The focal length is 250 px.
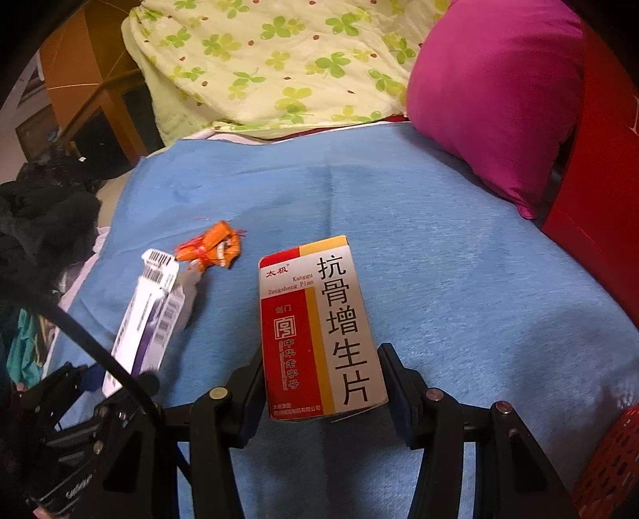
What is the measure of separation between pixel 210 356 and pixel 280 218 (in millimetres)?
158

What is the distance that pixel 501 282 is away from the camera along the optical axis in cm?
15.8

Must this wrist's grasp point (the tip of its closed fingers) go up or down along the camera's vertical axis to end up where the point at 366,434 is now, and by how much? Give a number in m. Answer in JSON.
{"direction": "down", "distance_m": 0.050}

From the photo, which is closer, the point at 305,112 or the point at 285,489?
the point at 285,489

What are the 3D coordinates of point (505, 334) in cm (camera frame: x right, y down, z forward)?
(12.7, 3.7, 13.4)

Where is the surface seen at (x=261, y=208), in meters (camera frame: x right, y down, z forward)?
(-0.075, -0.088, 0.282)

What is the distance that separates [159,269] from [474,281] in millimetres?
230

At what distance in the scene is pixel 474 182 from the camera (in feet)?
0.79

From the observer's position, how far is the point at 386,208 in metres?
0.23

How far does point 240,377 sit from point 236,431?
0.086ft

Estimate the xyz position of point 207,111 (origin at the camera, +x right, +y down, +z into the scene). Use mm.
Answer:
(-391, -573, 612)

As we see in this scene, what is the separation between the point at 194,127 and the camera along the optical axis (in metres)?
0.67

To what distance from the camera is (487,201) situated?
216mm

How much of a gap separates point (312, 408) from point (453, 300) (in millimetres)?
128

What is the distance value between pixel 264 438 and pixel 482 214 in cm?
26.9

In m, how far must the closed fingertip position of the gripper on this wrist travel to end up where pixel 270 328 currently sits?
0.04

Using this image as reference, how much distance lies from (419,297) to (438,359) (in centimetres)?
4.7

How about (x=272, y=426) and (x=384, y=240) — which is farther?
(x=384, y=240)

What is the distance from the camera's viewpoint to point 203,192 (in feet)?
1.24

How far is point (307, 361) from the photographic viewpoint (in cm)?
9.0

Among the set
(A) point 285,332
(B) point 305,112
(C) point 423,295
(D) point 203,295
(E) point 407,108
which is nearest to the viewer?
(A) point 285,332

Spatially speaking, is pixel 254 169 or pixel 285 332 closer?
pixel 285 332

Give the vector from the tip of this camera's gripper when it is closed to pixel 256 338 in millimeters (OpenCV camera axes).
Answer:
(-50, 5, 43)

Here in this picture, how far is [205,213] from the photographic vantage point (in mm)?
322

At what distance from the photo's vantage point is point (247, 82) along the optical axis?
0.50 meters

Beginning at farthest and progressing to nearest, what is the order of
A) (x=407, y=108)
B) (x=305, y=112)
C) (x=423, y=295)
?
1. (x=305, y=112)
2. (x=407, y=108)
3. (x=423, y=295)

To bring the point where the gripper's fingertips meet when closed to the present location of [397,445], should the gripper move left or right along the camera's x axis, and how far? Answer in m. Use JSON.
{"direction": "right", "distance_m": 0.040}
